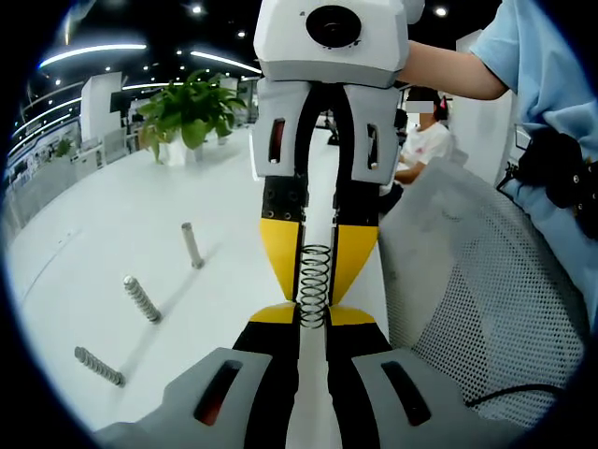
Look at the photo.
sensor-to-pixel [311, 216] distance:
33.2 centimetres.
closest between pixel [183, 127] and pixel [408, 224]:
Pixel [408, 224].
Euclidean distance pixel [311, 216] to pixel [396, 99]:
25.4 centimetres.
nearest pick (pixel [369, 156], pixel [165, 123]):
Pixel [369, 156].
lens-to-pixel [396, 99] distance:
9.0 centimetres.
